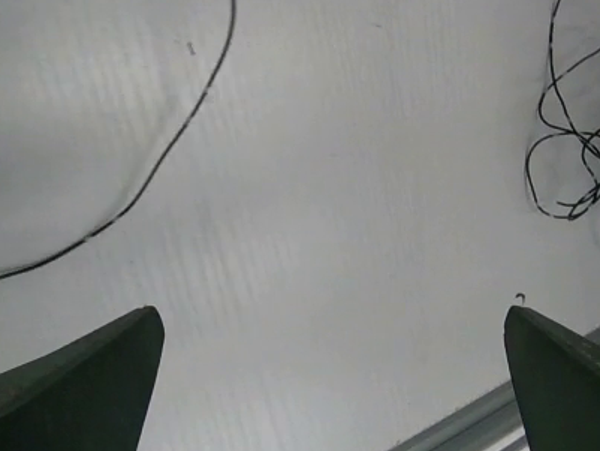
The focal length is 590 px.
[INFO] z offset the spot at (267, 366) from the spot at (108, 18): 62 mm
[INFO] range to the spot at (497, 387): 361 mm
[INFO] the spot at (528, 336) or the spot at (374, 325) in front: the spot at (528, 336)
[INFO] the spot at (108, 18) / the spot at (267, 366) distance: 163 mm
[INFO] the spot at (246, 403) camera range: 277 mm
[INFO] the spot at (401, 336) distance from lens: 312 mm
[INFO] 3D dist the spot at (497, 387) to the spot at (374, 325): 116 mm
